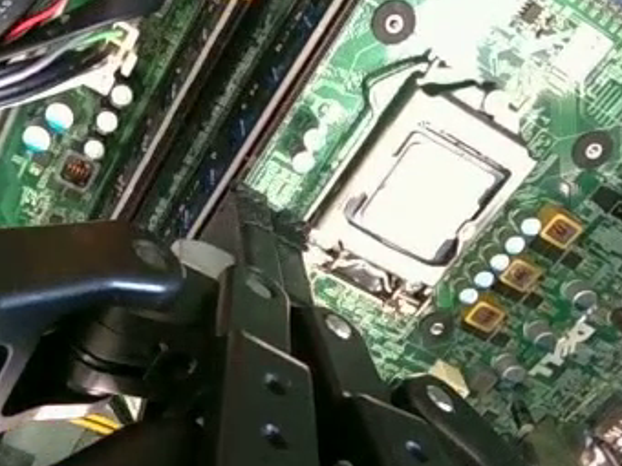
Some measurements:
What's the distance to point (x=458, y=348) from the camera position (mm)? It's 264 mm away.
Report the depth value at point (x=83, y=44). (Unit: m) I'd estimate 0.163 m.
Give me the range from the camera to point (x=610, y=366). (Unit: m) It's about 0.277 m away.
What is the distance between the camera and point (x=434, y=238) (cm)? It's about 23.4 cm away.
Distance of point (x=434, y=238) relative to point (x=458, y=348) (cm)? Approximately 5.1 cm.
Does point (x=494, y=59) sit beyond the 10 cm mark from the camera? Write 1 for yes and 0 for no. 1
